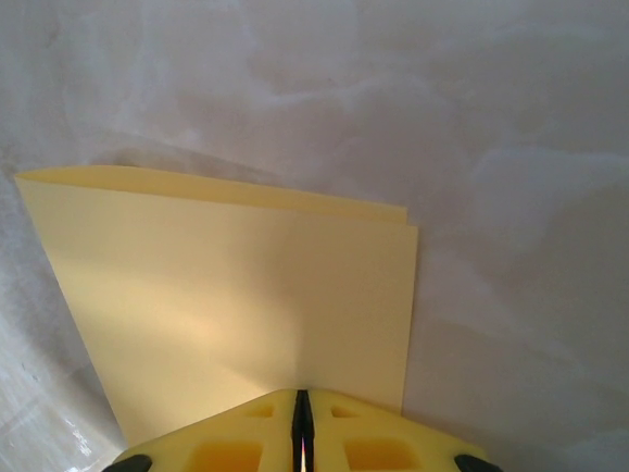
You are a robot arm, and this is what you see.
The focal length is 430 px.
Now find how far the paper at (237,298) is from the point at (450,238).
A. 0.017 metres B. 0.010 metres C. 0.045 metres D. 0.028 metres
C. 0.045 metres
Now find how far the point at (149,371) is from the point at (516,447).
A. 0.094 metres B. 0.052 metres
A. 0.094 metres
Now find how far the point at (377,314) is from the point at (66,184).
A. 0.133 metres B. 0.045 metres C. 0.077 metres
C. 0.077 metres
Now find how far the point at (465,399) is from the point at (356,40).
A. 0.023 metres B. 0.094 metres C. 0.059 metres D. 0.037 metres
C. 0.059 metres
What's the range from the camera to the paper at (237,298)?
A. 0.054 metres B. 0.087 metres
B. 0.087 metres
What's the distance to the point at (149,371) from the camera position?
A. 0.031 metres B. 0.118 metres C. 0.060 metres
B. 0.118 metres
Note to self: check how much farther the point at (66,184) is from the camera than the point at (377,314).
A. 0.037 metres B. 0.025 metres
B. 0.025 metres
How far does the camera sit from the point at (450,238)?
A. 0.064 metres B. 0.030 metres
A. 0.064 metres
